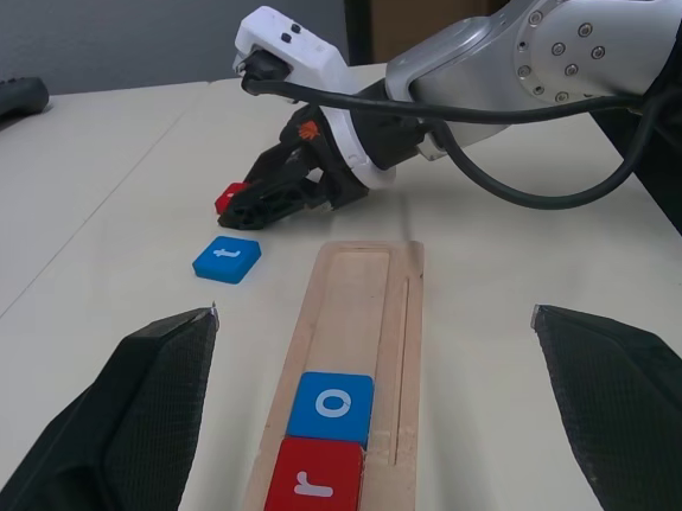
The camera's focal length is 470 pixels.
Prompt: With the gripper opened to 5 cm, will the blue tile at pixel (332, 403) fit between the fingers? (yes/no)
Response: yes

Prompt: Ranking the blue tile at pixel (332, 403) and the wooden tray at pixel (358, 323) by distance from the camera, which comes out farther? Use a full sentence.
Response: Of the blue tile at pixel (332, 403) and the wooden tray at pixel (358, 323), the camera is farther from the wooden tray.

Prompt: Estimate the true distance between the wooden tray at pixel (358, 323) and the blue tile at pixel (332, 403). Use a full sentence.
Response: A straight line from the wooden tray at pixel (358, 323) to the blue tile at pixel (332, 403) would be 5.8 cm long.

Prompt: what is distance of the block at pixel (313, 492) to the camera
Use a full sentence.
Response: From the viewpoint of this photo, the block at pixel (313, 492) is 17.6 cm away.

